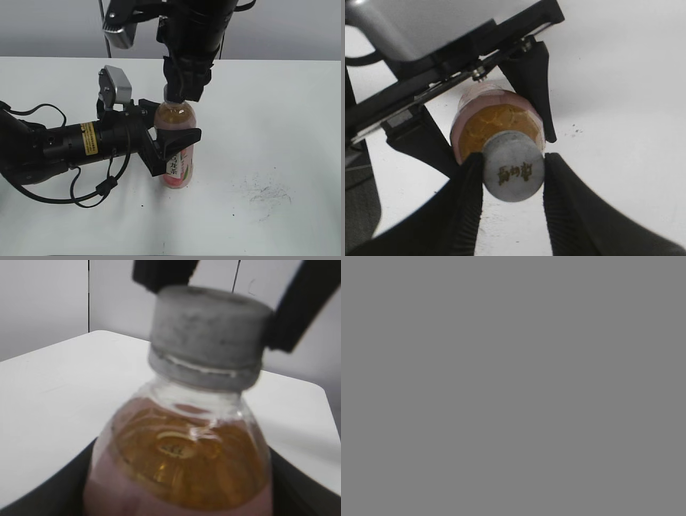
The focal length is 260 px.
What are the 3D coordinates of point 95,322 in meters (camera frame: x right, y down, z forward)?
(-0.204, -0.154, 0.717)

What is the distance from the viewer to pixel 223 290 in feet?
1.88

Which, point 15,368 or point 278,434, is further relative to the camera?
point 15,368

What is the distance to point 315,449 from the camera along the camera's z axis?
0.35 metres

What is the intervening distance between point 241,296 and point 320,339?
18.1 cm

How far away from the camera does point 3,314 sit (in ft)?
1.72

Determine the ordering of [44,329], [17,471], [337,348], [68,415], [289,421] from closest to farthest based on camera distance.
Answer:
[17,471], [68,415], [289,421], [337,348], [44,329]

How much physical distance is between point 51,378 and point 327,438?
0.43 metres

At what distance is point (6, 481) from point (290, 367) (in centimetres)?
54.1

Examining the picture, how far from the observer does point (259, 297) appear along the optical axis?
55.4cm

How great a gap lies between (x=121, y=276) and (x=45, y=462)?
1.638 ft

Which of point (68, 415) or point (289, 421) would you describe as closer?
point (68, 415)

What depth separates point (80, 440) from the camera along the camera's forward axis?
1.018 feet

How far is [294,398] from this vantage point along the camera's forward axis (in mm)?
477

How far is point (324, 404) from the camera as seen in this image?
0.47m

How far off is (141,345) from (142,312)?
0.09m

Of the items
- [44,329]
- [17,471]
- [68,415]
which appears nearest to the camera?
[17,471]

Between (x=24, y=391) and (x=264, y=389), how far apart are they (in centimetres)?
40.6

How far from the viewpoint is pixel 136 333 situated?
0.68 metres

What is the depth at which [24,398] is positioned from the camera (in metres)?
0.37

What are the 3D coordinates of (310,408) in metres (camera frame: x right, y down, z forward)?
(0.241, 0.049, 0.454)

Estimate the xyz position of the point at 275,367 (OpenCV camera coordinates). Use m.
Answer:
(0.234, -0.025, 0.586)

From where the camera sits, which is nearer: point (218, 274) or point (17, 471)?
point (17, 471)
